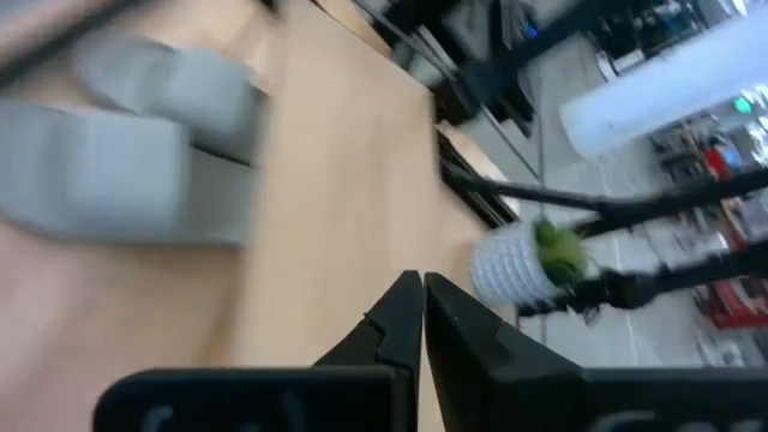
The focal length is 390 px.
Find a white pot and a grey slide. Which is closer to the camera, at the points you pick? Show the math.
White pot: pixel (510, 281), depth ≈ 62.8 cm
Grey slide: pixel (108, 180), depth ≈ 29.3 cm
Comparison: 29.3 < 62.8
Answer: grey slide
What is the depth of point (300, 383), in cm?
3.4
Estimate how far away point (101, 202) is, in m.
0.288
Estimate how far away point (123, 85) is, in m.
0.360
